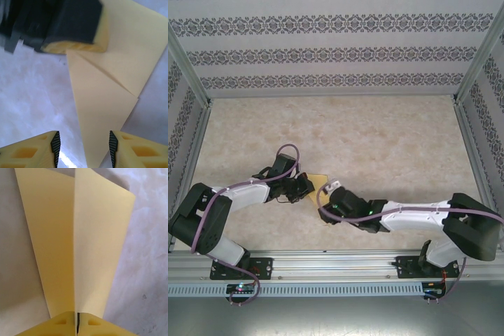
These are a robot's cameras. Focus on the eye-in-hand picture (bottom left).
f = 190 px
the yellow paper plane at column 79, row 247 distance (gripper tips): 4.2 cm.
